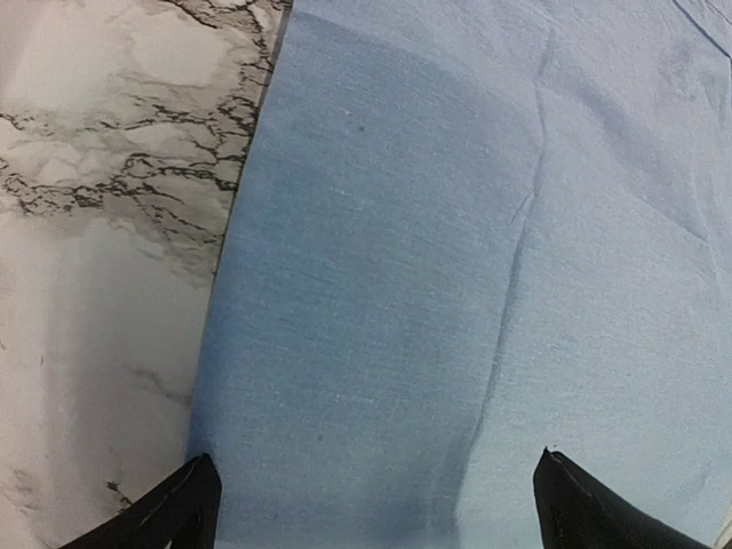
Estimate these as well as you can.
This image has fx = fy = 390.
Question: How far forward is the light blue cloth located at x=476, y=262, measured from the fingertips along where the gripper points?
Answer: 50 mm

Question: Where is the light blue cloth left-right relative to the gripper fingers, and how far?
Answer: right 32 mm

